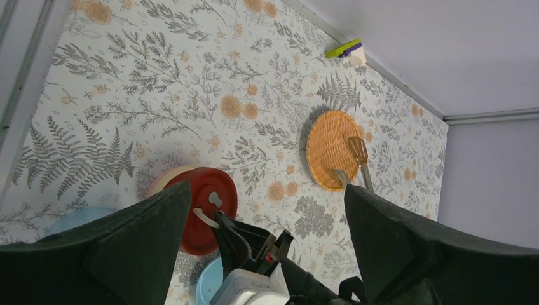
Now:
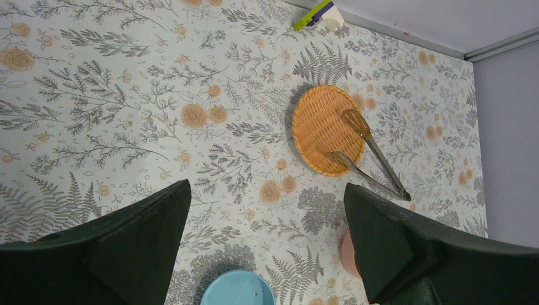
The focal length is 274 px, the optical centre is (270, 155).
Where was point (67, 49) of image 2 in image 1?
[142, 16]
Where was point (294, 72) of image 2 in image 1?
[317, 93]
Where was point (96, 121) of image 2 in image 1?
[149, 88]
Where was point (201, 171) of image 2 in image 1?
[225, 158]
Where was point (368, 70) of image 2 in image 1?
[373, 108]
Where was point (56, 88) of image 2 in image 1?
[124, 48]
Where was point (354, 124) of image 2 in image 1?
[354, 151]
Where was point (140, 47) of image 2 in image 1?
[202, 33]
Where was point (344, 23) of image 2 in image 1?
[364, 64]
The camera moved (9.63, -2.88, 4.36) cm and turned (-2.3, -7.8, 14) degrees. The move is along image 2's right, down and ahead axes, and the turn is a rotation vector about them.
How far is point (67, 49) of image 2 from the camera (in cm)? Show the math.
Same point in image 1: (142, 16)
Lens distortion: small
Without the rotation = (142, 16) rotated by (2.3, 7.8, -14) degrees = (154, 40)
Parallax in x = 154 - 67 = 87 px
Pixels from centre = 154 - 270 = -116 px
Depth = (focal length * move right - pixels from centre * move ahead) / parallax = (274 * 9.63 - (-116) * 4.36) / 87 = (2638.62 - (-505.76)) / 87 = 3144.38 / 87 = 36.1 cm
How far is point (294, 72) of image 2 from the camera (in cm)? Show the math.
Same point in image 1: (317, 93)
Lens distortion: small
Without the rotation = (317, 93) rotated by (2.3, 7.8, -14) degrees = (338, 65)
Parallax in x = 338 - 294 = 44 px
Pixels from centre = 338 - 270 = 68 px
Depth = (focal length * move right - pixels from centre * move ahead) / parallax = (274 * 9.63 - 68 * 4.36) / 44 = (2638.62 - 296.48) / 44 = 2342.14 / 44 = 53.2 cm
